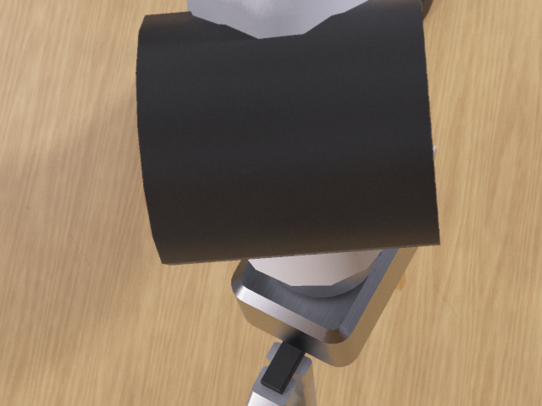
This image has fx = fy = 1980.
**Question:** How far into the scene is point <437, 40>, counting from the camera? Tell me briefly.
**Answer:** About 1.200 meters.

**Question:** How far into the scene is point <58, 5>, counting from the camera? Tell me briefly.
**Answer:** About 1.232 meters.

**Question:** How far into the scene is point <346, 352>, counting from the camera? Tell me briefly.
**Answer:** About 0.737 meters.

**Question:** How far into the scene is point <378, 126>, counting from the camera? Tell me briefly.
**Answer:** About 0.580 meters.

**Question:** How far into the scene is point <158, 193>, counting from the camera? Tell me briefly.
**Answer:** About 0.589 meters.

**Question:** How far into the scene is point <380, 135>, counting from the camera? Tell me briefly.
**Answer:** About 0.581 meters.

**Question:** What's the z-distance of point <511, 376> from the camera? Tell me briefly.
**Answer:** 1.139 meters, roughly.

